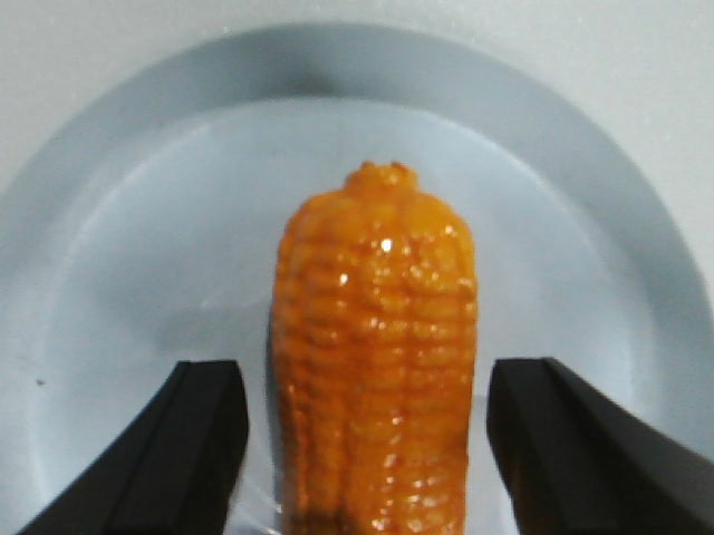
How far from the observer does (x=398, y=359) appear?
0.104 meters

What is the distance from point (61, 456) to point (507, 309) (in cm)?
12.2

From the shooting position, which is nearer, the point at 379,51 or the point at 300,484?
the point at 300,484

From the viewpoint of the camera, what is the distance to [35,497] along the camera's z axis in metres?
0.138

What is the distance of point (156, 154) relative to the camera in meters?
0.138

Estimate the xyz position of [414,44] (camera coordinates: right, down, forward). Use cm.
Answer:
(1.6, -5.4, 14.2)

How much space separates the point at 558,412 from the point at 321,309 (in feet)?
0.151

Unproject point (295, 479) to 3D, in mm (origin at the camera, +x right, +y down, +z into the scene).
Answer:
(-12, 47, 115)

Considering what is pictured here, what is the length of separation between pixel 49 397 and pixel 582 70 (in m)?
0.161

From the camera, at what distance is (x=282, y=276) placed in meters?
0.117

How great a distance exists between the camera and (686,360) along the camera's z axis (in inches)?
5.91

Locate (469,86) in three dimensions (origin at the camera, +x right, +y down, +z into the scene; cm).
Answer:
(3.0, -4.4, 14.3)

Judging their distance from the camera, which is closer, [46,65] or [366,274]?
[366,274]

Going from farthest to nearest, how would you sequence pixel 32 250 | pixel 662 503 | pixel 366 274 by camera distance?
pixel 32 250
pixel 366 274
pixel 662 503

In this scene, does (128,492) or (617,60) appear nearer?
(128,492)

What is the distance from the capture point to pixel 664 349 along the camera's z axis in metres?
0.149

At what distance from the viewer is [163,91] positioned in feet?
0.459

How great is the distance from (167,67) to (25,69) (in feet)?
0.114

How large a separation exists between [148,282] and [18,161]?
0.144 ft

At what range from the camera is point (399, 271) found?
0.103 meters

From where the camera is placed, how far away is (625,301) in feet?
0.486

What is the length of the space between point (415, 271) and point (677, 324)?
0.293 ft

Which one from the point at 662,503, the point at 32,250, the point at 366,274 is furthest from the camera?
the point at 32,250
